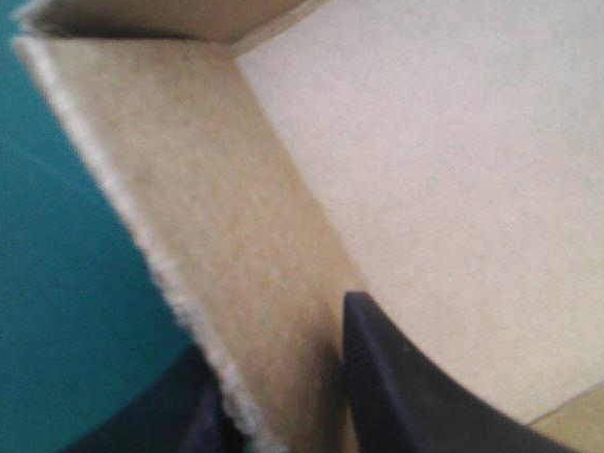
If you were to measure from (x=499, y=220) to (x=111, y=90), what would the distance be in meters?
0.150

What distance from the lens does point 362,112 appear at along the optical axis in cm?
18.2

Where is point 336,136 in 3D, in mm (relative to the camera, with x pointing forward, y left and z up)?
(184, -12, 32)

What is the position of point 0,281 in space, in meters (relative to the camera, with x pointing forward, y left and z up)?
(0.193, 0.111, -0.020)

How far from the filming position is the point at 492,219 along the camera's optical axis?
0.191 metres

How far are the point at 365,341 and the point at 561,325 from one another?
5.01 inches

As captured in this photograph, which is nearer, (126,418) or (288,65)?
(126,418)

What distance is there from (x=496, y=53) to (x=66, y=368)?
0.194 meters

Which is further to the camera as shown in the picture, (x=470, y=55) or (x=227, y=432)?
(x=470, y=55)

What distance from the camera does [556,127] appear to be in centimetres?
18.3

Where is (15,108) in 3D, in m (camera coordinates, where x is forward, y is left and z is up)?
(0.181, 0.101, 0.042)

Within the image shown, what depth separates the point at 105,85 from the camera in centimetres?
8.3

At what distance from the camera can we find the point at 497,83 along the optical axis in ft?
0.593

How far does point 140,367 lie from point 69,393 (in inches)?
1.15

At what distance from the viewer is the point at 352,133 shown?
0.603 feet

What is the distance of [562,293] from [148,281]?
150mm

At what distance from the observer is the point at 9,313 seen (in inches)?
7.67

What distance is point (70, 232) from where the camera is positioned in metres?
0.189

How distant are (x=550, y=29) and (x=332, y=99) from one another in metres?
0.077

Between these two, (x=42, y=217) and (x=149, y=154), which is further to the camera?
(x=42, y=217)

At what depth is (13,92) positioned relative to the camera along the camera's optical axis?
18.0 centimetres
